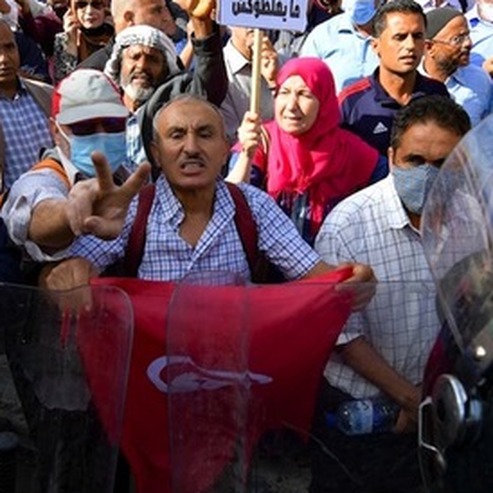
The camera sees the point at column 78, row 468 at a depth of 184.7 centimeters.
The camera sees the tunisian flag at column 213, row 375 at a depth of 184.2 centimeters.
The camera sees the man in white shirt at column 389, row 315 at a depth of 188.1 centimeters.
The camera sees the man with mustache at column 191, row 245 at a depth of 262.3 centimeters.
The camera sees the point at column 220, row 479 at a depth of 182.0 centimeters.
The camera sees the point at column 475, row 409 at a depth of 114.7 centimeters.
